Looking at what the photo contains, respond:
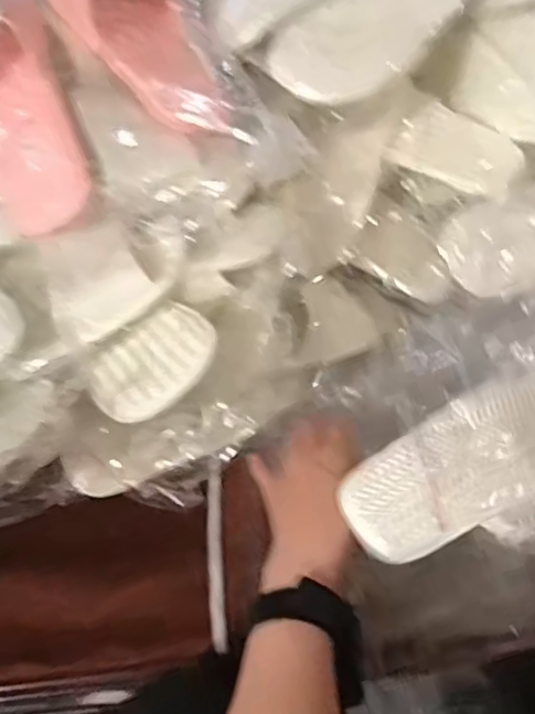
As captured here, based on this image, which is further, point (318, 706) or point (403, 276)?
point (403, 276)

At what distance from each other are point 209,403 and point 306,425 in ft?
0.31

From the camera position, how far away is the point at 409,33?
2.129 feet

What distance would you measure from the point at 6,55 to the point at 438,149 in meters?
0.39

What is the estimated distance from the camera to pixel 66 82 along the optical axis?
61.3cm

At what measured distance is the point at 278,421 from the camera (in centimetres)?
56.2

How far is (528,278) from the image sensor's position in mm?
621

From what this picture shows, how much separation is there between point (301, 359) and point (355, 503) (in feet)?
0.66

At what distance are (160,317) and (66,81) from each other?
23.7 cm

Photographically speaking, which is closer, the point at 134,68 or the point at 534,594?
the point at 534,594

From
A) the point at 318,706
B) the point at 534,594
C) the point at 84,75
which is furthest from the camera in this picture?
the point at 84,75

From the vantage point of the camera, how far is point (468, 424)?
1.596ft

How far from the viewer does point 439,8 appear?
64.6 centimetres

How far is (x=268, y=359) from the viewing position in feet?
1.98

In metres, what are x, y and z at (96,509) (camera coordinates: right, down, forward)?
(-0.149, 0.136, 0.578)

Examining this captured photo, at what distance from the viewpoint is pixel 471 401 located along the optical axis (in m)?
0.50

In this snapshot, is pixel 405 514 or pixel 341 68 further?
pixel 341 68

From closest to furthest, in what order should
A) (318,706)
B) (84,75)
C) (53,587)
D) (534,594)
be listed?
(318,706)
(534,594)
(53,587)
(84,75)

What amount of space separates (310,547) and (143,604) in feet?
0.62

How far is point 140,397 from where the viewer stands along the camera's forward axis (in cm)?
47.1

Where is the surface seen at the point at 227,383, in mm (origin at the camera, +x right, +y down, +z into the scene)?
(-35, 26, 598)

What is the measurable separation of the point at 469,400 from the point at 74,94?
1.396ft

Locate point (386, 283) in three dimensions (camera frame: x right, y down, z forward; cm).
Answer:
(12.1, -7.2, 66.2)
